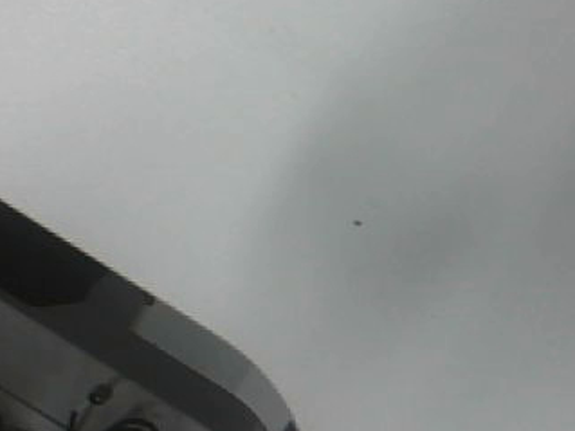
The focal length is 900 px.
lens-to-point at (226,244) distance - 8.1 in
lens-to-point at (215,11) distance - 7.4 in
the point at (255,29) range from camera - 7.4 in
estimated depth of the point at (199,233) - 8.1 in
the point at (222,73) distance to camera - 7.6 in
the point at (336,419) camera depth - 8.3 in
the point at (242,316) observed depth - 8.2 in
